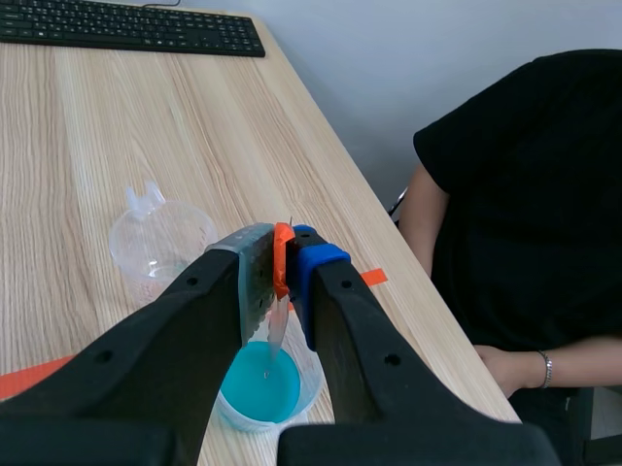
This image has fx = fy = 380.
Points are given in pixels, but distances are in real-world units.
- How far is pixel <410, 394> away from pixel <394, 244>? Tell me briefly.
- approx 49.7 cm
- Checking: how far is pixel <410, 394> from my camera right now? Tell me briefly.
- 5.9 cm.
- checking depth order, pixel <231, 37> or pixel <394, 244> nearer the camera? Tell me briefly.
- Should be pixel <394, 244>.
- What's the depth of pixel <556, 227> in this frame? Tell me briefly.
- 55.5 cm from the camera.
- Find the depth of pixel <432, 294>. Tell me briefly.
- I'd estimate 51.2 cm.
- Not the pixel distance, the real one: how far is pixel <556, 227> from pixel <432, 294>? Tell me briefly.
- Close to 22.1 cm.
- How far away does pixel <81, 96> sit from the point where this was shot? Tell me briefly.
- Roughly 53.9 cm.
